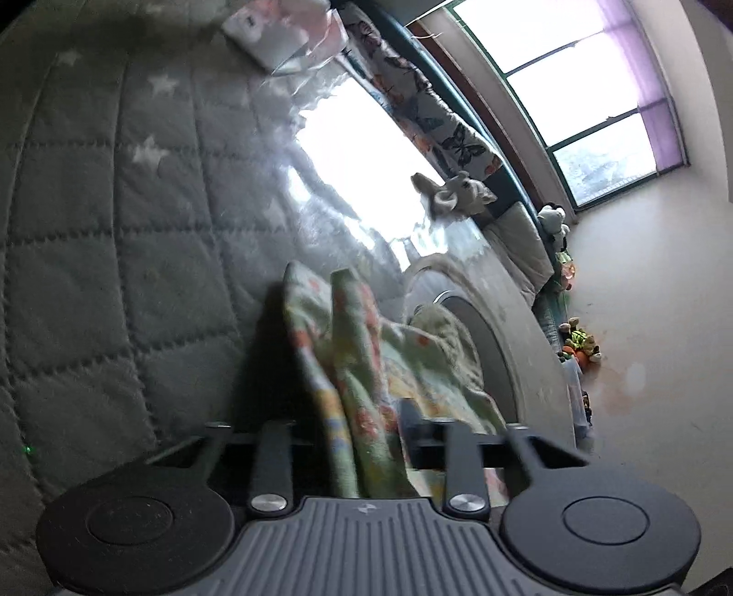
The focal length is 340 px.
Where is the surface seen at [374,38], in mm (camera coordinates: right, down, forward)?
(22, -1263, 1125)

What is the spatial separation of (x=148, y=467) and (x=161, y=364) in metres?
0.063

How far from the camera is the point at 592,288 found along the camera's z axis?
206.9cm

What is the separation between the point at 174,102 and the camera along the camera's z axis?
153mm

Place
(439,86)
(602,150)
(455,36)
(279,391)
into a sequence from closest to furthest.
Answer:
(279,391), (439,86), (455,36), (602,150)

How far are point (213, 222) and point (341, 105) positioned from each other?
264 mm

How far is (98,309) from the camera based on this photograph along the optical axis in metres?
0.100

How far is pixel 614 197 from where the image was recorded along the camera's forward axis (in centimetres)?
228.6

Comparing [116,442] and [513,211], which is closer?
[116,442]

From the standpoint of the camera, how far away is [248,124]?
0.658 feet

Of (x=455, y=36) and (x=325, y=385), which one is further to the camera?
(x=455, y=36)

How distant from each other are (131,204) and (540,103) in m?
2.771

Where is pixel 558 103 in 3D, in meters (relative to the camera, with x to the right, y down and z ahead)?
(1.420, -1.653, 1.876)

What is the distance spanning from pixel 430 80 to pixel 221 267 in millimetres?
1673

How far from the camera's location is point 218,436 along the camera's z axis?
0.286ft

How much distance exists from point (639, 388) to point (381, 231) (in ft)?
6.553

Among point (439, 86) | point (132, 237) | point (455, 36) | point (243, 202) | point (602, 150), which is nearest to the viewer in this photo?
point (132, 237)

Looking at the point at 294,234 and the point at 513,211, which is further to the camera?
the point at 513,211

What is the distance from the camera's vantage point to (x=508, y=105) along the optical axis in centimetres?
187.2

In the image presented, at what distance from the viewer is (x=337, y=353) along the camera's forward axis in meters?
0.143

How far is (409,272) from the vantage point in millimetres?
299

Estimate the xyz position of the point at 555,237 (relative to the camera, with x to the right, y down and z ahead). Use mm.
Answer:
(1213, -561, 1933)

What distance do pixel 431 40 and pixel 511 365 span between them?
6.026ft
